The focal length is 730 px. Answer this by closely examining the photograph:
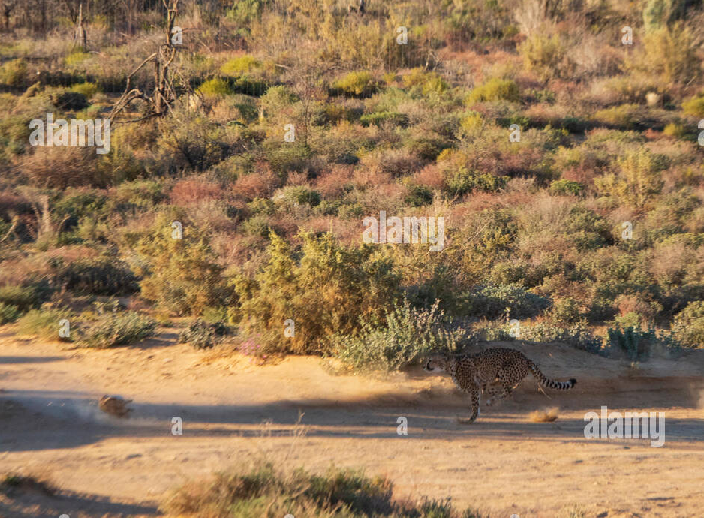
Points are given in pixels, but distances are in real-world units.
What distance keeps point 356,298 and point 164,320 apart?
98.6 inches

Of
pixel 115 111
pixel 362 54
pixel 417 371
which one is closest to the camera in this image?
pixel 417 371

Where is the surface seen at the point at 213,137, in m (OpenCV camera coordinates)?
(-3.23, -2.86, 17.44)

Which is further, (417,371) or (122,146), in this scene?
(122,146)

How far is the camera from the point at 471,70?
84.1 ft

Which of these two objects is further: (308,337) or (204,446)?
(308,337)

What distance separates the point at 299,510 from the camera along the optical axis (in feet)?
14.6

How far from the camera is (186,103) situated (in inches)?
747

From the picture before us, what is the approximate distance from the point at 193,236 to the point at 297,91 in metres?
12.5

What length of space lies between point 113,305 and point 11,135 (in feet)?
31.4

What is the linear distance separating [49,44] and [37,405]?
72.7ft

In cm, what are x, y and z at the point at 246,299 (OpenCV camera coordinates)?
(-117, 46, 826)

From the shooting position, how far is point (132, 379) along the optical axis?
7278mm

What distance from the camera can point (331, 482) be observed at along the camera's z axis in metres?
4.88

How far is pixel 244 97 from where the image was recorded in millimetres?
21399

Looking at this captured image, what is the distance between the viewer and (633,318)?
9.23m

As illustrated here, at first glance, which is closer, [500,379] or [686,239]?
[500,379]

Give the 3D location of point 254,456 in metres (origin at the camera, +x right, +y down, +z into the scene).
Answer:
(-0.74, 1.52, 5.66)

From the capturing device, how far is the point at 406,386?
7.10m

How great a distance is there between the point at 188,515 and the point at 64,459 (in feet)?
4.91

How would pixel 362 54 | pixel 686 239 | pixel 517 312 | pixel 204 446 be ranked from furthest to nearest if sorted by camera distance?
pixel 362 54
pixel 686 239
pixel 517 312
pixel 204 446

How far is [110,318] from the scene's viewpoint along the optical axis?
837 centimetres

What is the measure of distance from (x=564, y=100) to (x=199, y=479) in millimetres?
20132
